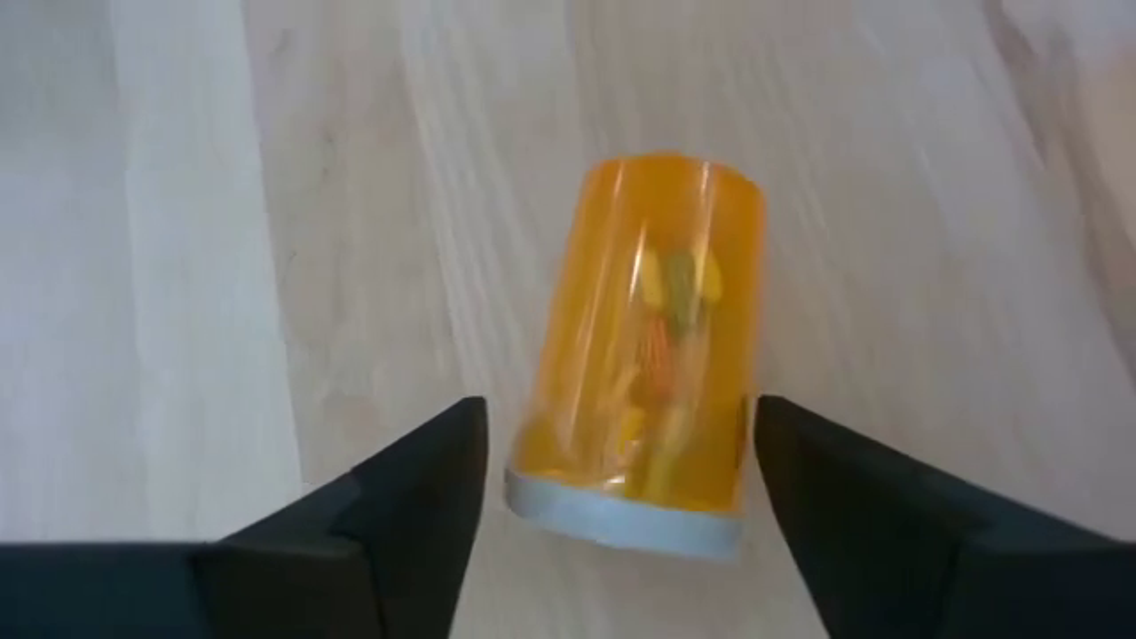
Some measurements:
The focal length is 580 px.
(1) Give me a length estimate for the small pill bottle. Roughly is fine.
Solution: 7 cm
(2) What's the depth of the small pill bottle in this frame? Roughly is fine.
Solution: 9 cm
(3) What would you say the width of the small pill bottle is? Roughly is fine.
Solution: 4 cm
